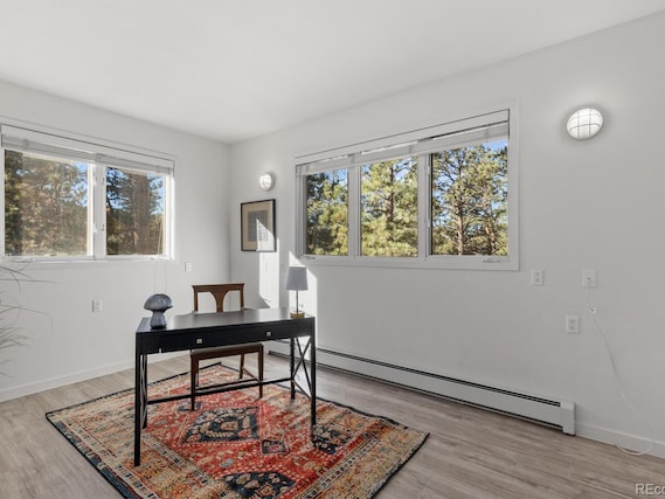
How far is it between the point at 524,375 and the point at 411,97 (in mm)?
2425

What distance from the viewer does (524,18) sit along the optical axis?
7.30 ft

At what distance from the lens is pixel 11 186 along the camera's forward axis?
124 inches

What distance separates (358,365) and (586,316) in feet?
6.23

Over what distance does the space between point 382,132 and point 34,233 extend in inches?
128

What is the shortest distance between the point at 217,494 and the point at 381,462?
901 mm

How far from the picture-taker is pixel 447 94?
3.00m

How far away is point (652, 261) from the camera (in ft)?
7.22

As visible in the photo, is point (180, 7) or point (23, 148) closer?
point (180, 7)

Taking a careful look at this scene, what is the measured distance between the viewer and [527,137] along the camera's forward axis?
8.64 ft

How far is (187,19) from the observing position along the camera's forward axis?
225 centimetres

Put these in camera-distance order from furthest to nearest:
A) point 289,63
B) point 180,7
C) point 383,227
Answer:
point 383,227 → point 289,63 → point 180,7

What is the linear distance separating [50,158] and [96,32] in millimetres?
1546

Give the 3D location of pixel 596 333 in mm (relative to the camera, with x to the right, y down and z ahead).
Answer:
(1740, 553, 2382)

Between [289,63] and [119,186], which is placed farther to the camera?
[119,186]

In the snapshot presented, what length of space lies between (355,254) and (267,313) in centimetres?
122

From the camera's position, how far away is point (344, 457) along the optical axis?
2160mm

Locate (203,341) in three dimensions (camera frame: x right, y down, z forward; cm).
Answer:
(-80, 58, 230)

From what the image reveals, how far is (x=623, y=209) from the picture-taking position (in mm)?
2289

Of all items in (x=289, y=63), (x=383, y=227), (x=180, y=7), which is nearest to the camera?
(x=180, y=7)

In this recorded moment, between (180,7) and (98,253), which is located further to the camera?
(98,253)

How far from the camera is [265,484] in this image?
192 centimetres

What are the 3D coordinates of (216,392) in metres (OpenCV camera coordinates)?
(-0.83, 1.02, 2.63)
